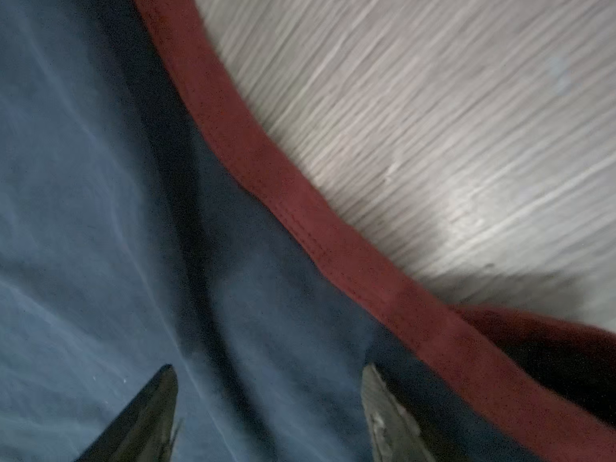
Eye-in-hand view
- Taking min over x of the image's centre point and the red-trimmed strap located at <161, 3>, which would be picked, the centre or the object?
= the object
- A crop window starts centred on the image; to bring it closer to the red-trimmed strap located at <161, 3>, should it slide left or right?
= left
